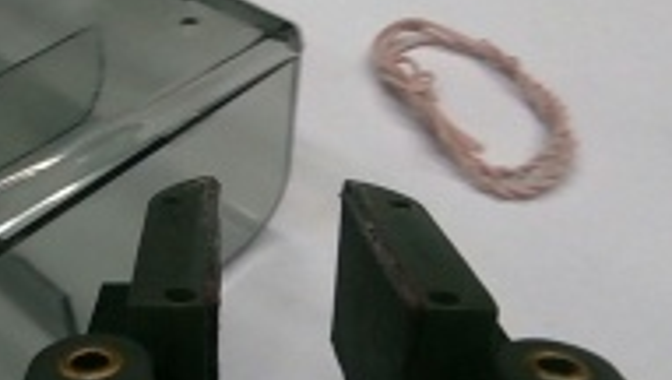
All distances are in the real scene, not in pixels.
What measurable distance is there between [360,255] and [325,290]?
0.070 m

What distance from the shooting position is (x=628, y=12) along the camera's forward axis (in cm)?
25.7

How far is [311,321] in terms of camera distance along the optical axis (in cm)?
15.4

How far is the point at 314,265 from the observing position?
0.165m

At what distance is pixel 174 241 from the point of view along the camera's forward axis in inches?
3.43

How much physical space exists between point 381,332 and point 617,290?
0.329 ft

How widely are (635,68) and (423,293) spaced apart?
177 mm

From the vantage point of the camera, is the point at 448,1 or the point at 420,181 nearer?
the point at 420,181

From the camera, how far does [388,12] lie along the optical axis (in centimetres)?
24.6

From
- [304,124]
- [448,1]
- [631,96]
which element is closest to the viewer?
[304,124]

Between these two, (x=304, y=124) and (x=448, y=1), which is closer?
(x=304, y=124)

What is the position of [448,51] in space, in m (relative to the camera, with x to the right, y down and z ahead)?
(0.032, -0.040, 0.232)

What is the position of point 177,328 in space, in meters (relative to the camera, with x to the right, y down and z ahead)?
(-0.016, 0.014, 0.075)

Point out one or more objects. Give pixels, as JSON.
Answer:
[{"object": "thin lid lip", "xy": [1, 233]}]

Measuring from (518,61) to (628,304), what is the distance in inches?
3.28

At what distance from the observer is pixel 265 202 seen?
6.64 inches

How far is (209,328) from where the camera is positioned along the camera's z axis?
7.7cm

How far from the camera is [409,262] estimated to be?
8.5cm
